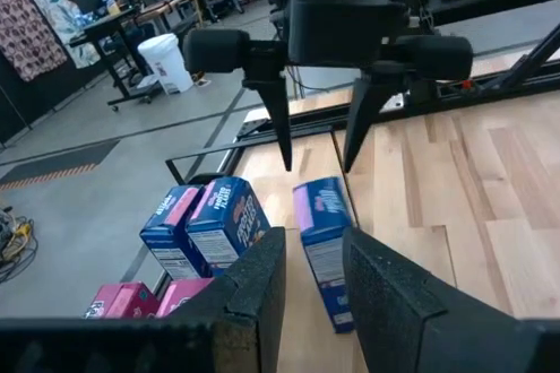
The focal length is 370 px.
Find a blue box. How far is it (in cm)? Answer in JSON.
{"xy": [325, 243], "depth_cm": 27.0}
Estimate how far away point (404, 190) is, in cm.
52.6
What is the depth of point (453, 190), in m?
0.495
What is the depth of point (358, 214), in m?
0.518
